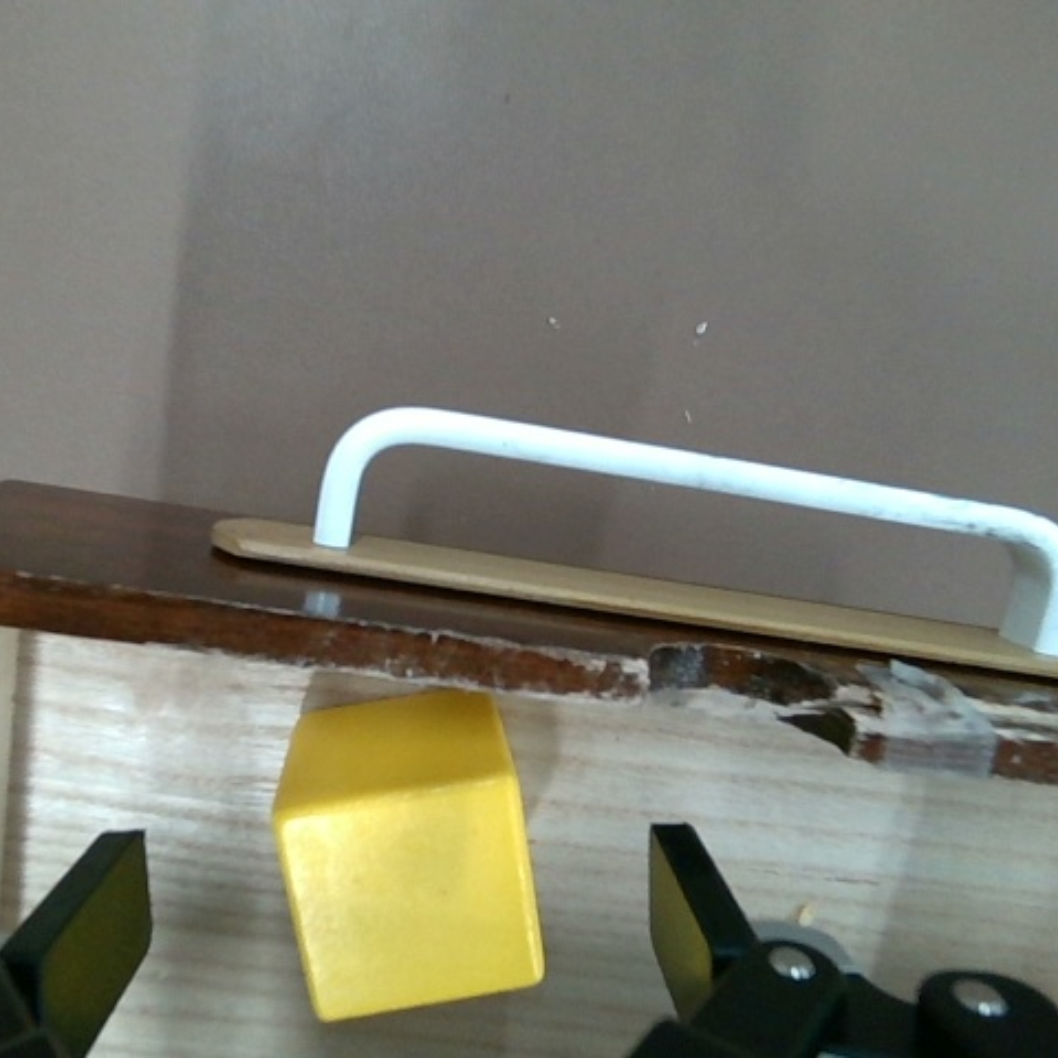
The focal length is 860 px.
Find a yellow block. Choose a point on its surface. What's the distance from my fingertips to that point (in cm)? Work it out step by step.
Where the fingertips would meet: pixel (399, 843), depth ≈ 16.4 cm
Yellow block: pixel (397, 805), depth ≈ 16.4 cm
Forward = object depth - fingertip depth = 16.4 - 16.4 = 0.0 cm
Right of the fingertips ≈ 0.0 cm
Down from the fingertips ≈ -0.7 cm
Distance = sqrt(forward^2 + right^2 + down^2) = sqrt(0.0^2 + 0.0^2 + (-0.7)^2) = 0.7 cm
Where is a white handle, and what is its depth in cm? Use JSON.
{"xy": [1045, 600], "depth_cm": 18.3}
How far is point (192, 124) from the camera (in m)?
0.283
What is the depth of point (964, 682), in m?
0.163
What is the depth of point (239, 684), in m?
0.208
